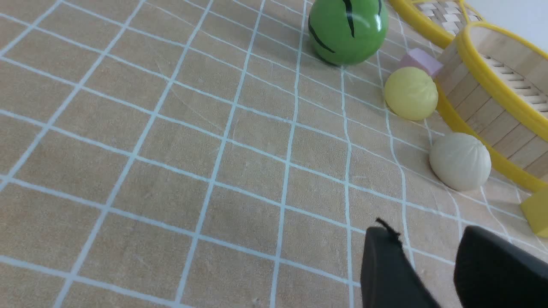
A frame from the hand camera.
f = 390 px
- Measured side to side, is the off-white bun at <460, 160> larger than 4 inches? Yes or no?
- No
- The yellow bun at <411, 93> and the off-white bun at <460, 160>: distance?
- Around 3.0 inches
